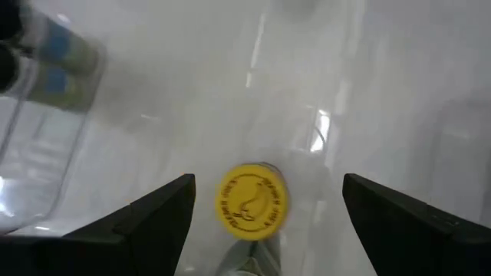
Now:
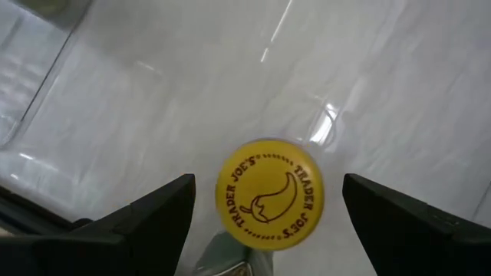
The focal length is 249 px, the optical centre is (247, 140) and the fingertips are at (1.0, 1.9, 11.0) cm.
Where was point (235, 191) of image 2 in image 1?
[227, 204]
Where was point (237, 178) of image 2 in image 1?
[227, 195]
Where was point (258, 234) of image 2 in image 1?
[248, 229]
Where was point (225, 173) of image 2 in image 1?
[218, 193]
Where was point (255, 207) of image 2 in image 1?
[243, 211]
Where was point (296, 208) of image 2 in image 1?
[269, 205]
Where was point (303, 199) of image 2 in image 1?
[272, 198]
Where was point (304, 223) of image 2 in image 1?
[276, 214]
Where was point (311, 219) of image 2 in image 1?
[280, 211]
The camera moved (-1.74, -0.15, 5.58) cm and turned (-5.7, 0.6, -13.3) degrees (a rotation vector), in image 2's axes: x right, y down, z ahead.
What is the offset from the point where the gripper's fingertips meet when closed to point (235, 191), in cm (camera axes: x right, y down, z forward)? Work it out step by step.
Same point in image 1: (227, 204)
Lens distortion: small
Corrected for the turn = (227, 204) rotated by (5.7, -0.6, 13.3) degrees = (214, 172)
Parallax in x = 214 - 235 = -21 px
Pixels from centre = 214 - 247 = -33 px
Depth = (focal length · move right - pixels from centre · move ahead) / parallax = (249 · (-1.74) - (-33) · 5.58) / (-21) = (-433.26 - (-184.14)) / (-21) = -249.12 / (-21) = 11.9 cm
Right of the camera = (x - centre x) · depth / focal length = (235 - 247) · 11.9 / 249 = -0.6 cm
Down from the camera = (y - centre y) · depth / focal length = (191 - 140) · 11.9 / 249 = 2.4 cm
Offset = (right, down, depth) - fingertips = (-0.6, 2.4, 11.9) - (1.0, 1.9, 11.0) = (-1.6, 0.5, 0.9) cm
Is that point where the fingertips would close? maybe
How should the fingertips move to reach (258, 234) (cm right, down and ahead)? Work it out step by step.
Same point in image 1: (248, 229)
Lens distortion: small
Corrected for the turn = (248, 229) rotated by (5.7, -0.6, 13.3) degrees = (228, 200)
Parallax in y = 200 - 234 = -34 px
Pixels from centre = 200 - 140 = 60 px
Depth = (focal length · move down - pixels from centre · move ahead) / parallax = (249 · (-0.15) - 60 · 5.58) / (-34) = (-37.35 - 334.8) / (-34) = -372.15 / (-34) = 10.9 cm
Right of the camera = (x - centre x) · depth / focal length = (258 - 247) · 10.9 / 249 = 0.5 cm
Down from the camera = (y - centre y) · depth / focal length = (234 - 140) · 10.9 / 249 = 4.1 cm
Offset = (right, down, depth) - fingertips = (0.5, 4.1, 10.9) - (1.0, 1.9, 11.0) = (-0.5, 2.2, -0.1) cm
Is that point where the fingertips would close? no
